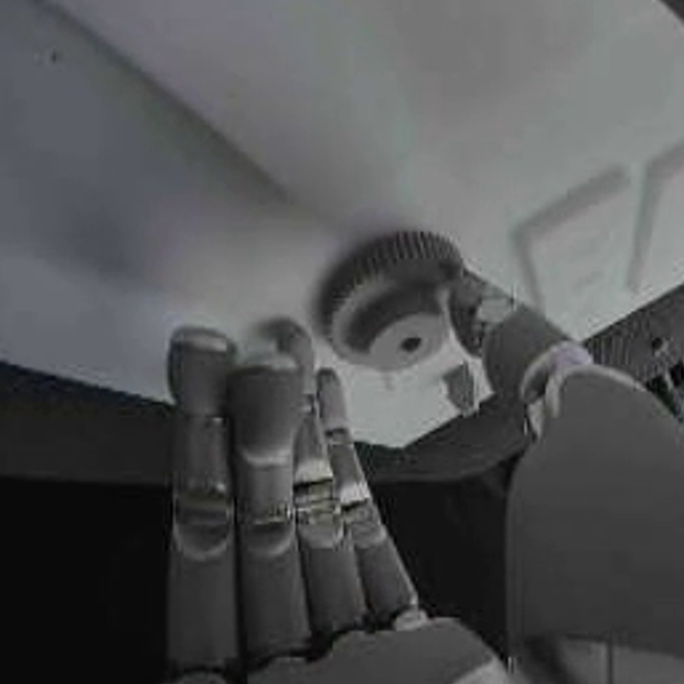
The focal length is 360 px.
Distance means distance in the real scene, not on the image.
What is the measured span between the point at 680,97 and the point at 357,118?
0.113m

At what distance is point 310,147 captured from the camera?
0.081 meters

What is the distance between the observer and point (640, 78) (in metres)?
0.076

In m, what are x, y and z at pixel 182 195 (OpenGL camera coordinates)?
(-0.043, 0.032, -0.092)

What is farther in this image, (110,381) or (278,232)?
(110,381)

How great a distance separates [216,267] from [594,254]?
0.164 metres

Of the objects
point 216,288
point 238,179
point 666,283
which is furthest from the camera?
point 666,283

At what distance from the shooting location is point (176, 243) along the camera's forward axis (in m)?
0.103

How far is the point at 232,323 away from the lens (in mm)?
138

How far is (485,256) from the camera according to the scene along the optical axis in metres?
0.142

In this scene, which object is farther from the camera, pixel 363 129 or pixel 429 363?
pixel 429 363

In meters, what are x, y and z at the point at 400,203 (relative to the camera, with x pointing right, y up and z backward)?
(0.017, 0.036, -0.112)

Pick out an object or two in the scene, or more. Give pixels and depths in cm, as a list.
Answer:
- gear (392, 288): 12.9 cm
- board (331, 75): 6.8 cm

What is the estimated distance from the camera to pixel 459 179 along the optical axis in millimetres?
108

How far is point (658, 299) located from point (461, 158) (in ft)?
0.835

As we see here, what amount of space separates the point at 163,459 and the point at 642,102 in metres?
0.279

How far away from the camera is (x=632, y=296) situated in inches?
7.74

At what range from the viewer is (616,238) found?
0.447ft
